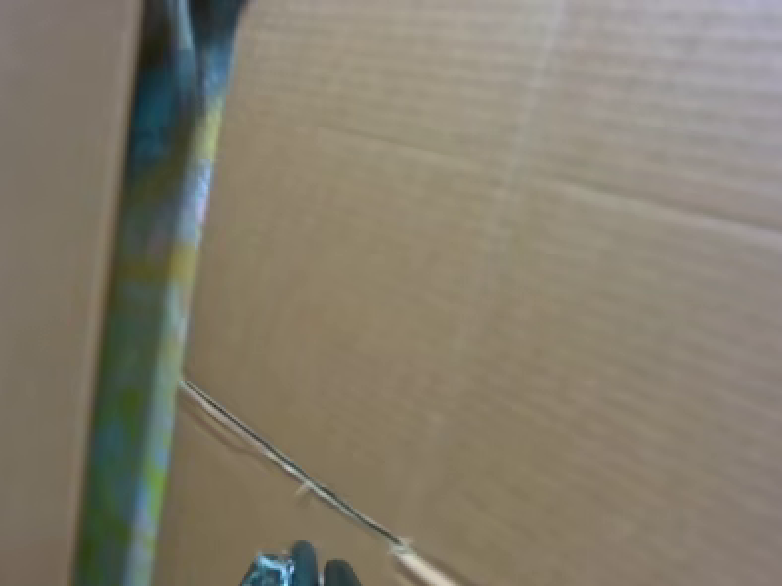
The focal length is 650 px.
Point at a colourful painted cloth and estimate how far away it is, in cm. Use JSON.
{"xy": [169, 136], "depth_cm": 40.4}
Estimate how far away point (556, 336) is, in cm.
26.7
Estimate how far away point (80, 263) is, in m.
0.393
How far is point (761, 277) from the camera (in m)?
0.214
